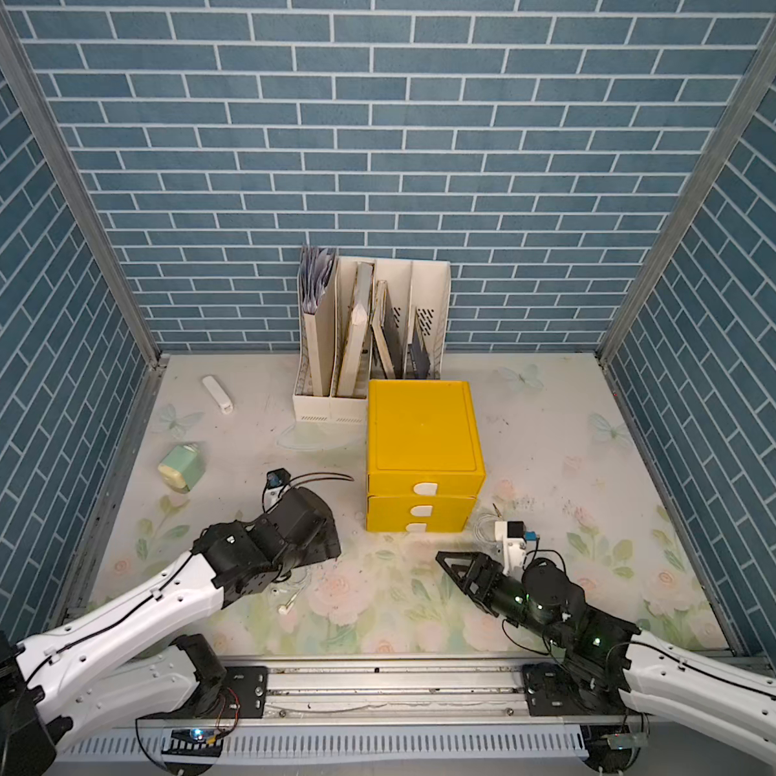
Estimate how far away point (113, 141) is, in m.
0.870
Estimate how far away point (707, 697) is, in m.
0.535
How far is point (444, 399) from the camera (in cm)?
85.5
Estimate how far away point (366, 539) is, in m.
0.922
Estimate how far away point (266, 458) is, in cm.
103.4
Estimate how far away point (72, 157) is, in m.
0.885
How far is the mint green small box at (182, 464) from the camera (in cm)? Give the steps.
Real size ≈ 9.3 cm
Endpoints: (171, 485), (192, 443)
Apparent size = √((192 − 171)² + (485 − 443)²) = 47 px
Focal length ≈ 480 px
Depth = focal length × real size / apparent size = 480 × 9.3 / 47 = 95.0 cm
